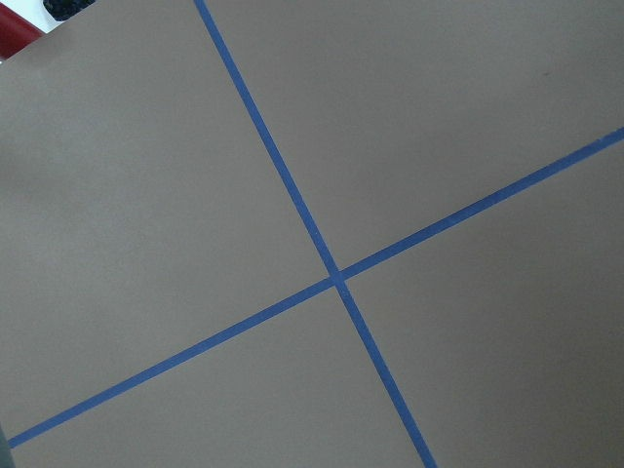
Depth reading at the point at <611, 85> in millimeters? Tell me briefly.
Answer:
Roughly 406 mm.
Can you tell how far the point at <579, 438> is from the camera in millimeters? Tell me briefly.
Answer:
The depth is 388 mm.
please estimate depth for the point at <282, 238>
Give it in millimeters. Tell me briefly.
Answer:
The point at <282, 238> sits about 449 mm away.
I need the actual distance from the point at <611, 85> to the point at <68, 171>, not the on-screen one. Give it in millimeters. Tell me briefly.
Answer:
Close to 549 mm.
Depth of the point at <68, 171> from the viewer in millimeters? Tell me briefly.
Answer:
Maybe 498 mm.
